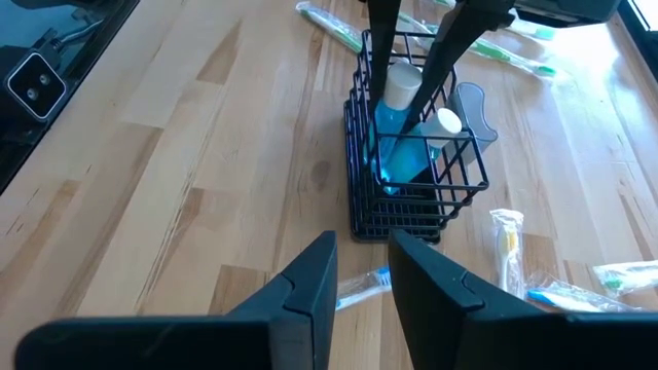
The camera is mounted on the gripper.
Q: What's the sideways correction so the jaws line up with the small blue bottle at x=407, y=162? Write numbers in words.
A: Five centimetres to the right
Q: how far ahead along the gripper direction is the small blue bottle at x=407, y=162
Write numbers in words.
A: Sixteen centimetres
